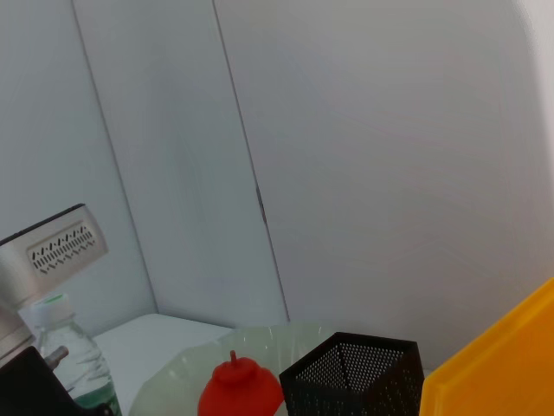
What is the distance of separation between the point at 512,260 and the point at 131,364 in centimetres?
54.2

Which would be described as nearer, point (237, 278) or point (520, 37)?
point (520, 37)

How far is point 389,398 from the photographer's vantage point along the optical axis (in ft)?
1.103

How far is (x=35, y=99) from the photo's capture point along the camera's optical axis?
0.878m

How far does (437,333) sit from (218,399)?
0.221 meters

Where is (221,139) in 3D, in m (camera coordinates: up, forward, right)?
(0.093, 0.699, -0.082)

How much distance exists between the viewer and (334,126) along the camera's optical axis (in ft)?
1.789

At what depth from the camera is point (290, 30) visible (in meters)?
0.555

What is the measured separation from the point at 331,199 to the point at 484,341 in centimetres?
27.3

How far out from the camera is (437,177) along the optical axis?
18.61 inches

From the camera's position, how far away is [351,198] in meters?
0.554

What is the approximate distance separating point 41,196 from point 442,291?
680mm

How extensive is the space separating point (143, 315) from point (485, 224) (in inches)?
28.34

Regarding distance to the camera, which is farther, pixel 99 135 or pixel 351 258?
pixel 99 135

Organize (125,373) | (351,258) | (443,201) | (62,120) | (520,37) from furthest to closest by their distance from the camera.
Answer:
(62,120), (125,373), (351,258), (443,201), (520,37)

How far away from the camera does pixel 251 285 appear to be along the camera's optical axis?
0.741 m

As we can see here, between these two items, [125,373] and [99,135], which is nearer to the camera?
[125,373]

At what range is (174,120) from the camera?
2.542ft

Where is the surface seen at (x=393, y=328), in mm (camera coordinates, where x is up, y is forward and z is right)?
(-127, 562, 118)

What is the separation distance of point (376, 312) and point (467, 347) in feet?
0.823

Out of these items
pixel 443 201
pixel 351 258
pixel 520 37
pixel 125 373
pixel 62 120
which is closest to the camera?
pixel 520 37

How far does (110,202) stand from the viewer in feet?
3.145

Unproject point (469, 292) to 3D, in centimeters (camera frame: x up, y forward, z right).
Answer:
(-7.6, 48.2, 17.0)
